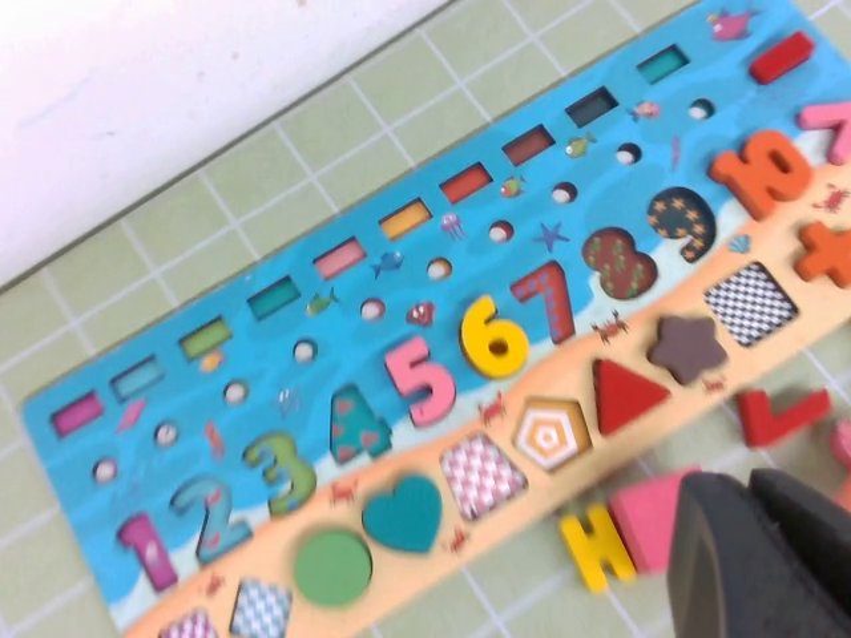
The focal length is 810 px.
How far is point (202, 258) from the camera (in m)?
0.425
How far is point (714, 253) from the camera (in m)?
0.402
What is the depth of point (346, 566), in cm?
36.1
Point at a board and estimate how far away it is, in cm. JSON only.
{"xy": [274, 366], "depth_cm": 39.8}
